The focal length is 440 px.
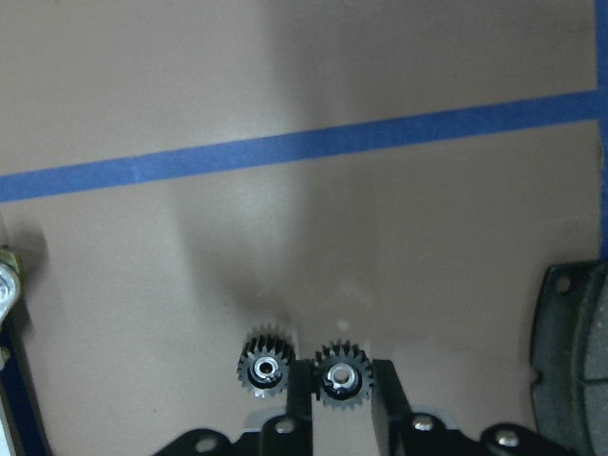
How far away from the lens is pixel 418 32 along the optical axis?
0.492 feet

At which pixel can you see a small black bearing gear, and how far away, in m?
[340, 375], 0.151 m

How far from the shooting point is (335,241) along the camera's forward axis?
0.17 m

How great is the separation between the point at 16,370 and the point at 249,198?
0.400 ft

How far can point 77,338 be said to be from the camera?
181mm

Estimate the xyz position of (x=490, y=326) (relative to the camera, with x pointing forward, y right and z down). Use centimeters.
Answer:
(17.6, 7.1, 3.9)

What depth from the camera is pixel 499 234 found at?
0.17 metres

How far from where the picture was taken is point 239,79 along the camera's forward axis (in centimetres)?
15.5

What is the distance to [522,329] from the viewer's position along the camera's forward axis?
0.18 m

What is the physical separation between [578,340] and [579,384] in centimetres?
1.8

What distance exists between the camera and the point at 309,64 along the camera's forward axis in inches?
6.03

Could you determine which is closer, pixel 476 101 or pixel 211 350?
pixel 476 101

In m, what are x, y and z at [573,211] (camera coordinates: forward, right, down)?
(0.164, 0.097, -0.006)

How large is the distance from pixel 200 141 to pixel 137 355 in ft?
0.30

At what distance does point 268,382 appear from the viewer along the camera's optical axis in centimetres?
17.2

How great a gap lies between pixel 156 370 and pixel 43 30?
0.440 feet

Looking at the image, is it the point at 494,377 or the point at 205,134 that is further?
the point at 494,377
